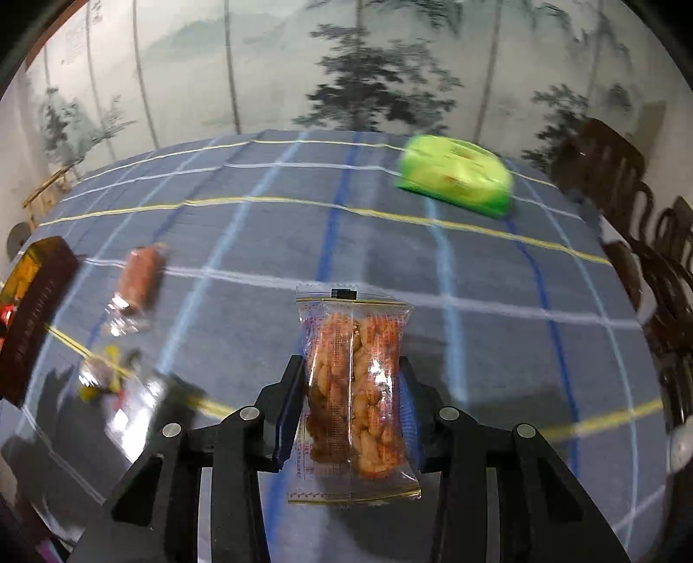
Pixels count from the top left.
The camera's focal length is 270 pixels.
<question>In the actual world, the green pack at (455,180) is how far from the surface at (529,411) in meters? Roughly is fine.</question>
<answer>About 0.24 metres</answer>
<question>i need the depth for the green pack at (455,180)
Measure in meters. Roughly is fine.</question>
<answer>About 0.26 metres</answer>
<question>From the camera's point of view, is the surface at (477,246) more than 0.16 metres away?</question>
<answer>Yes</answer>
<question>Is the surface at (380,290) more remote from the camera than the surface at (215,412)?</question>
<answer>Yes</answer>
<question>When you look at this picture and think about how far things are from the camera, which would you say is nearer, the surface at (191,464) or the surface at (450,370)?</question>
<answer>The surface at (191,464)</answer>
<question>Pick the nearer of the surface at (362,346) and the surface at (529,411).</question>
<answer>The surface at (362,346)</answer>
